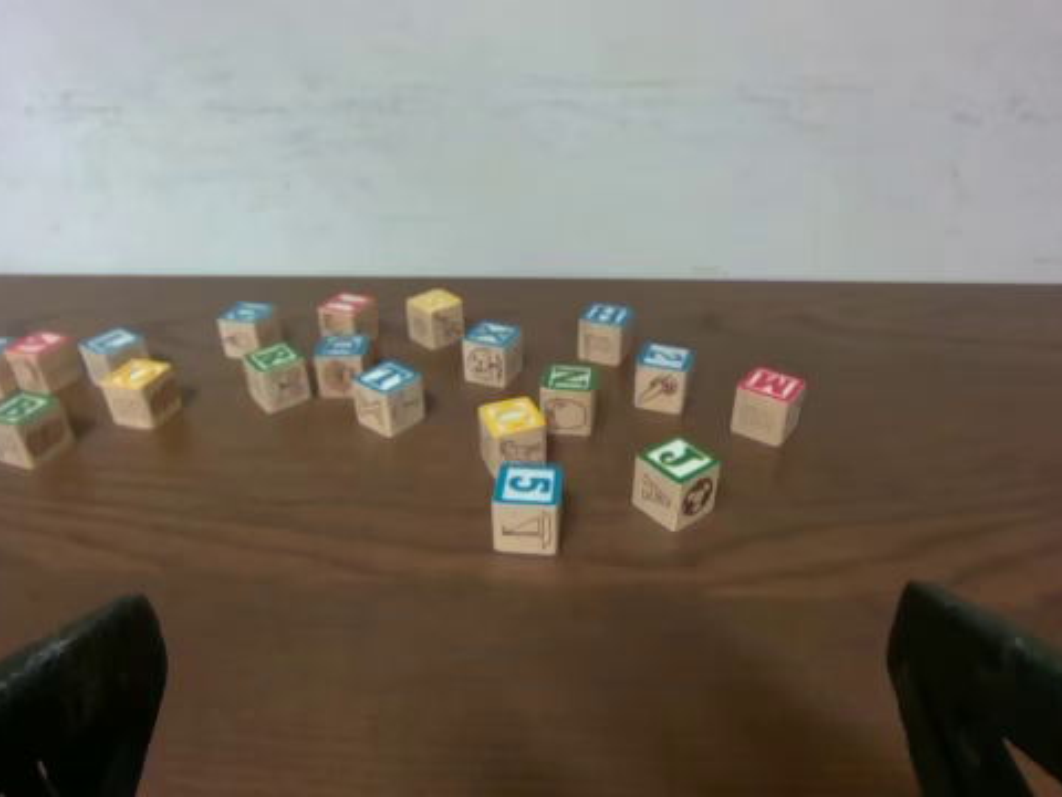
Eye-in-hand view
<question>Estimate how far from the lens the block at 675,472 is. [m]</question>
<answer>0.341 metres</answer>
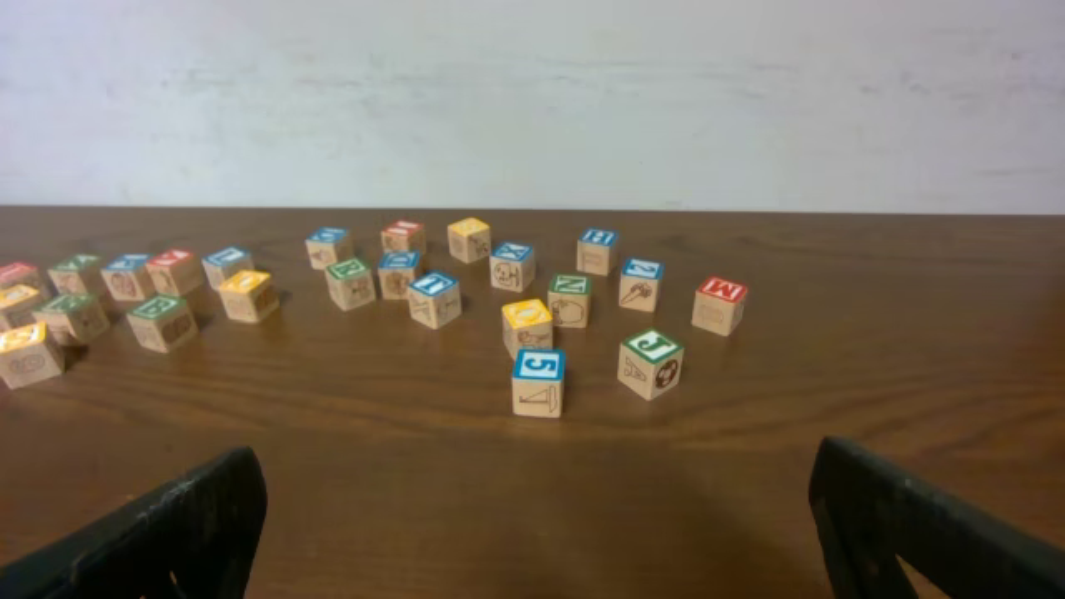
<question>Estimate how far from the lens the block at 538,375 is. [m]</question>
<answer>0.326 metres</answer>
